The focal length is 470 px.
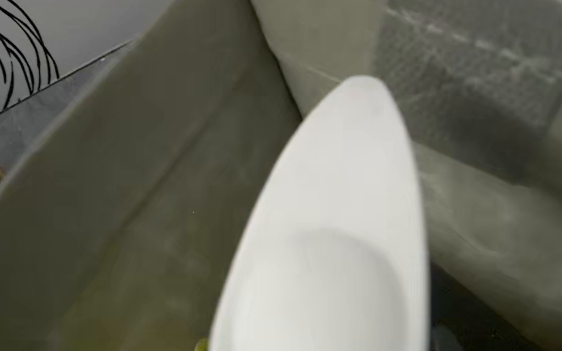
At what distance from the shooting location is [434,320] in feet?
0.43

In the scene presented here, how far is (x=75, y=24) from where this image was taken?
0.61 m

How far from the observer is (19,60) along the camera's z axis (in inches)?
23.99

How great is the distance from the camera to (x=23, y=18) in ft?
1.89

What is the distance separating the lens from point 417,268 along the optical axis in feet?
0.25

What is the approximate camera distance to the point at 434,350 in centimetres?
8.8
